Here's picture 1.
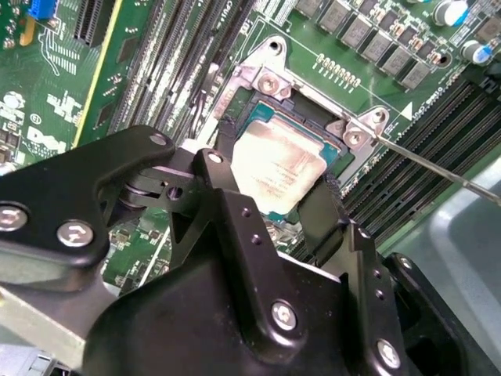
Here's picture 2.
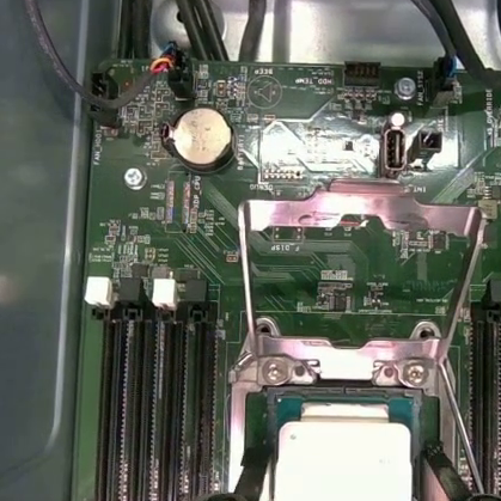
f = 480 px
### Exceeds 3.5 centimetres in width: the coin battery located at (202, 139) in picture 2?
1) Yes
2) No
2)

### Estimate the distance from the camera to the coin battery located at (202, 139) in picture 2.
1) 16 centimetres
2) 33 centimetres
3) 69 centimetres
1)

